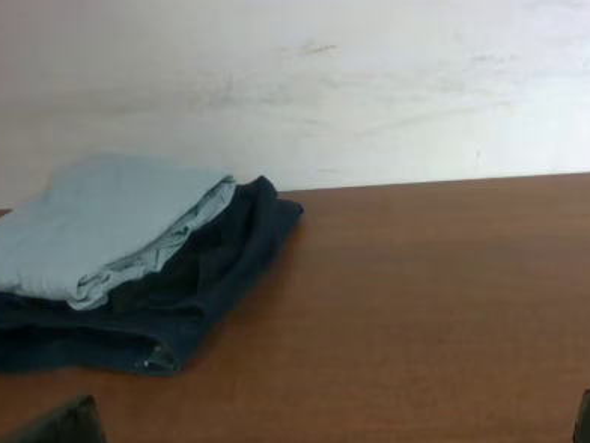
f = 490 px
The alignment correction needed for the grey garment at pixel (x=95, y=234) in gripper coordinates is 0.21 m left and 0.10 m down.
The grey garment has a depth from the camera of 0.41 m.
